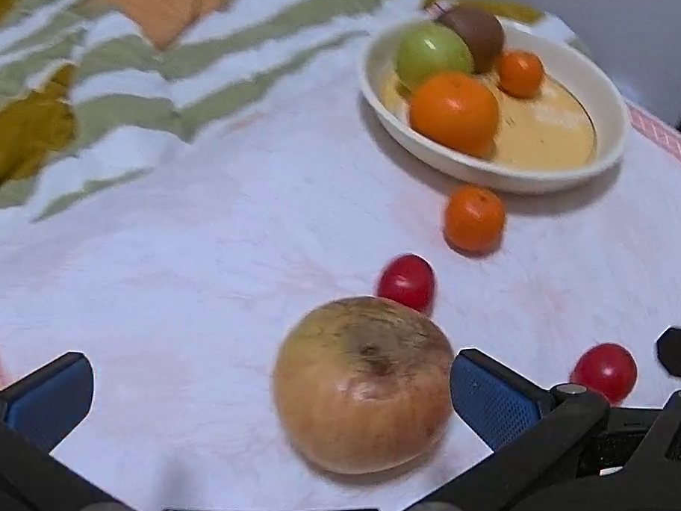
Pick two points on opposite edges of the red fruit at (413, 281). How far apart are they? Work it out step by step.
Real size ~ 2.7 cm
Endpoints: (383, 271), (434, 289)
Apparent size = sqrt((434 - 383)**2 + (289 - 271)**2) = 54 px
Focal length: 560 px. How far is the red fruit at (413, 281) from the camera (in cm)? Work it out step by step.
Distance from the camera = focal length * real size / apparent size = 560 * 2.7 / 54 = 28.0 cm
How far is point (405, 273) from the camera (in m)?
0.26
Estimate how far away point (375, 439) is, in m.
0.18
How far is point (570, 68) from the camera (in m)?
0.38
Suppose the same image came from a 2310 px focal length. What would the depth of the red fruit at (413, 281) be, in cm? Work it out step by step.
Distance from the camera = focal length * real size / apparent size = 2310 * 2.7 / 54 = 115.5 cm
